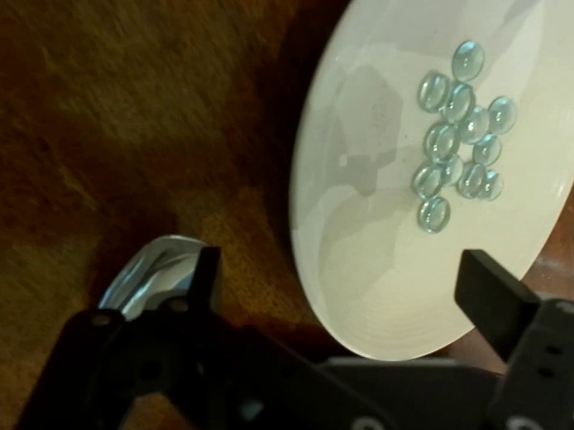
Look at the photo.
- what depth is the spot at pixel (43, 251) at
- 14.6 centimeters.
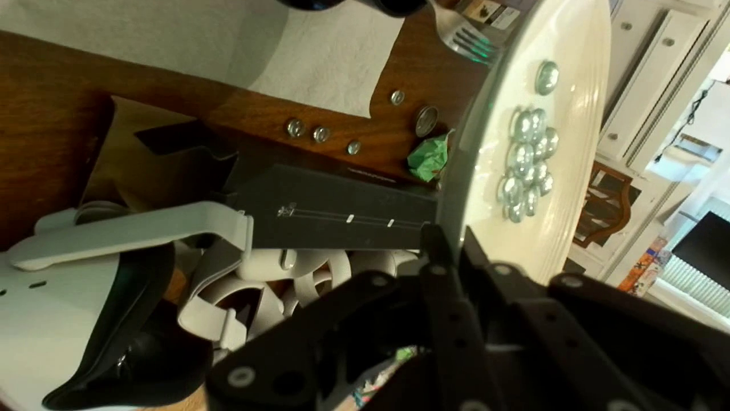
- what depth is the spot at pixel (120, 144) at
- 29.0 centimeters.
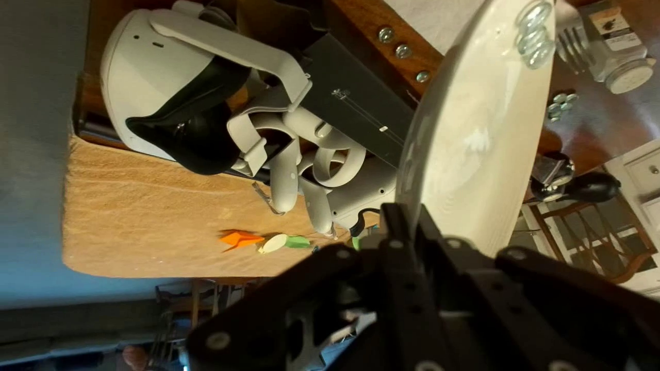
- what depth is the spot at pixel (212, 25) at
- 32.3 centimeters.
